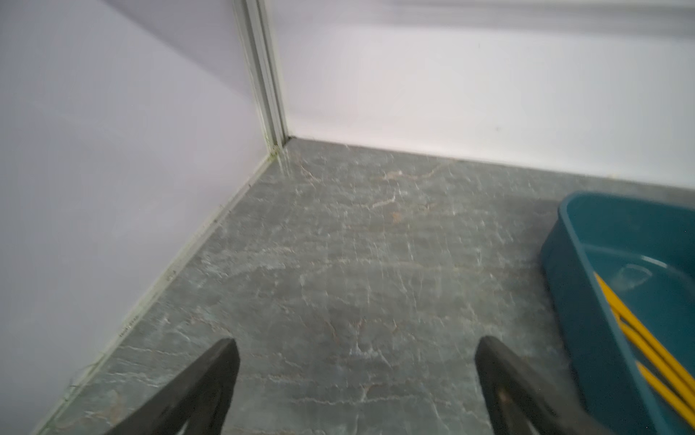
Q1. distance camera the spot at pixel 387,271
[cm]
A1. ~26.5 centimeters

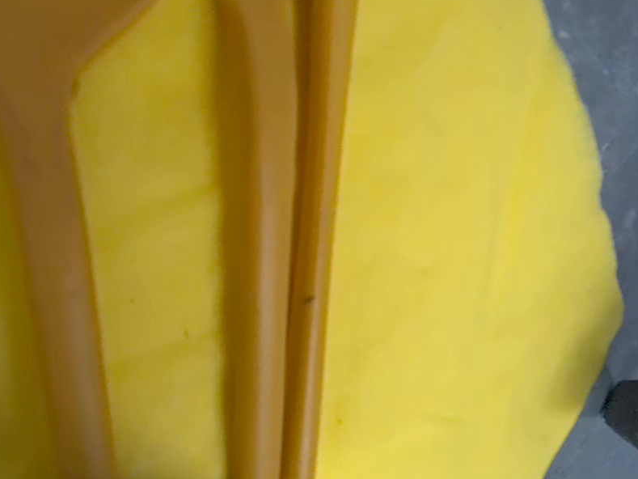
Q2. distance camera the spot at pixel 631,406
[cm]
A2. ~20.4 centimeters

